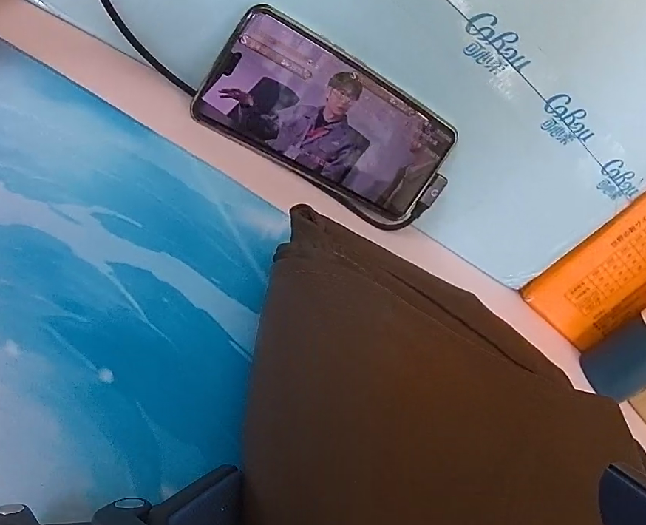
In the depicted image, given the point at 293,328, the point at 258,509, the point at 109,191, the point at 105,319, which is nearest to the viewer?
the point at 258,509

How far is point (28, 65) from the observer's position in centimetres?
22.6

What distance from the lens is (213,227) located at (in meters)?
0.24

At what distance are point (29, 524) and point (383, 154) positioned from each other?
0.30 m

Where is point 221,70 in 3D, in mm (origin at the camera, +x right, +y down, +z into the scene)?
(-60, -107, 294)

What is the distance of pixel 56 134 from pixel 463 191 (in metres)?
0.28

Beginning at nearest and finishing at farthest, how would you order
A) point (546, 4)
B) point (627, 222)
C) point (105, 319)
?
point (105, 319)
point (546, 4)
point (627, 222)

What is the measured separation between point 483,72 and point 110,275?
0.26 metres

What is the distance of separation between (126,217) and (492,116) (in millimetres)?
254

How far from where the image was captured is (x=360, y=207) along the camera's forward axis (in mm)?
361

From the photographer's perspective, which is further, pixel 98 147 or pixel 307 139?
pixel 307 139

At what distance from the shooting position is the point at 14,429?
0.12 m

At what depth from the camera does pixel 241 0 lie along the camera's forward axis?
28.4 cm

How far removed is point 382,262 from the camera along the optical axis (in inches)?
9.58

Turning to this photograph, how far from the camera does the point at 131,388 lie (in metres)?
0.16

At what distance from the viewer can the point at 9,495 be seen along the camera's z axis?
109 mm

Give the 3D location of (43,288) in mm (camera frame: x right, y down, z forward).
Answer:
(-89, 5, 159)

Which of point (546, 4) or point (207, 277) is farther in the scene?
point (546, 4)

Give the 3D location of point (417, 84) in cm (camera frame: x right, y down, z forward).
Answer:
(5.6, -11.4, 33.4)

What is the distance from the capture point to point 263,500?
5.35 inches

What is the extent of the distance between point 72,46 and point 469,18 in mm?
229

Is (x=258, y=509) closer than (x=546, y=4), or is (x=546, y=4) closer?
(x=258, y=509)

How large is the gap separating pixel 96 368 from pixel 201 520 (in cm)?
6.4
